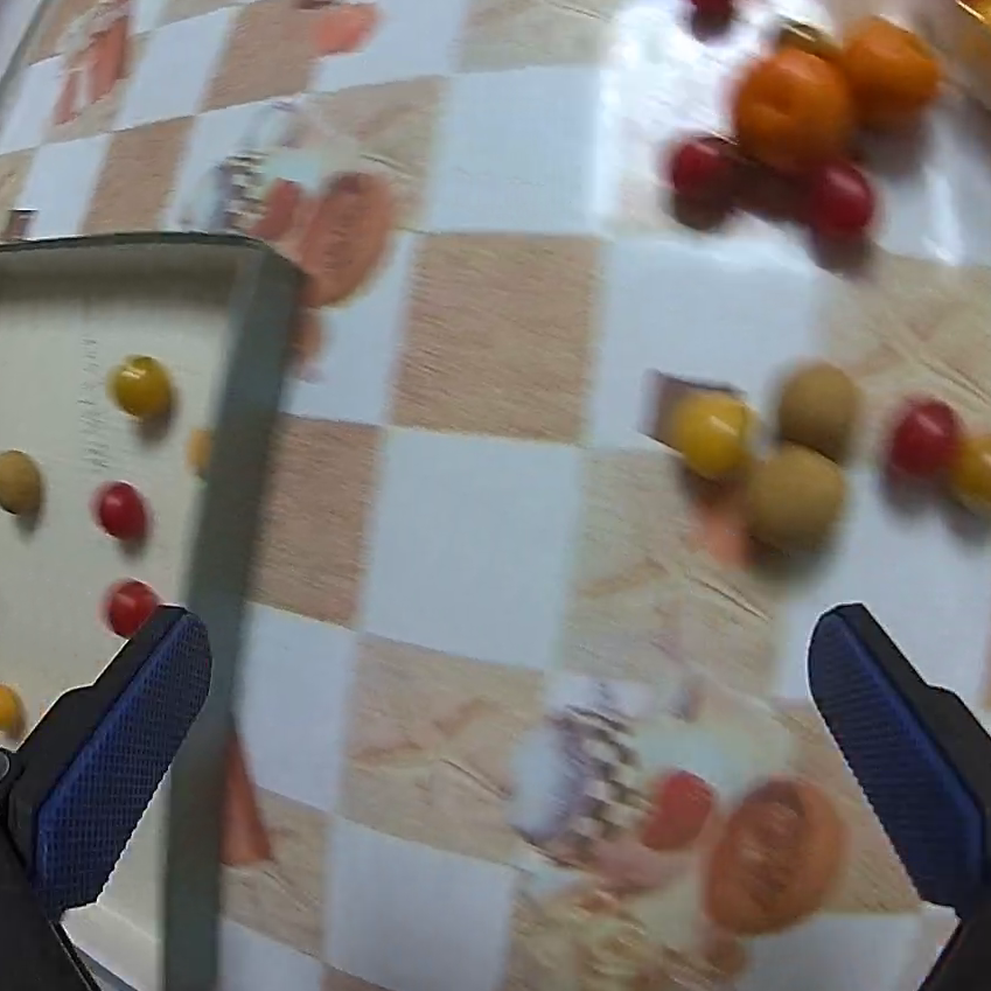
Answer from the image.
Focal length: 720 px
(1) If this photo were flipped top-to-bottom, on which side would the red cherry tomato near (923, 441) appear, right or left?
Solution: right
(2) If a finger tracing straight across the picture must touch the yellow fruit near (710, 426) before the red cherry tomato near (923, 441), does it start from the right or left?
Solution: left
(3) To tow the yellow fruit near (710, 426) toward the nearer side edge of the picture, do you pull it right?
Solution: yes
